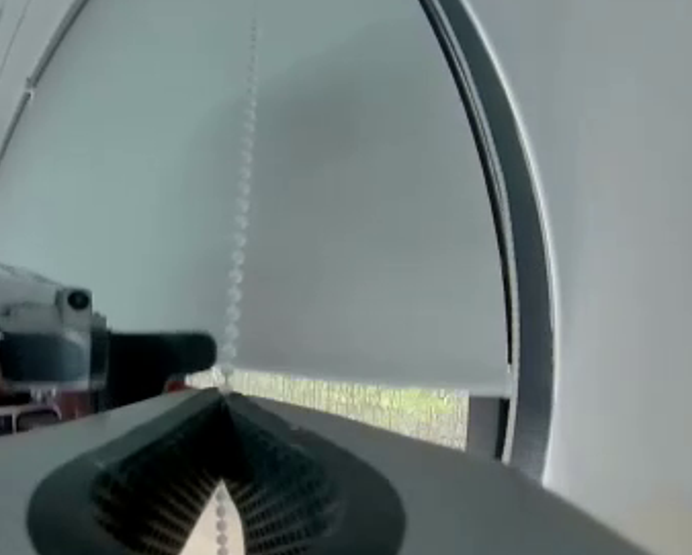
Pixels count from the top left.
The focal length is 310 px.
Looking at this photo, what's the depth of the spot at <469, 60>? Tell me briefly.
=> Depth: 27.5 cm.
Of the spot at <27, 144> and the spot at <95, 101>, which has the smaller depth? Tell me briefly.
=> The spot at <95, 101>, by the look of it.
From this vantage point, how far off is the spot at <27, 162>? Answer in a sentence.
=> It's 86.9 cm away.
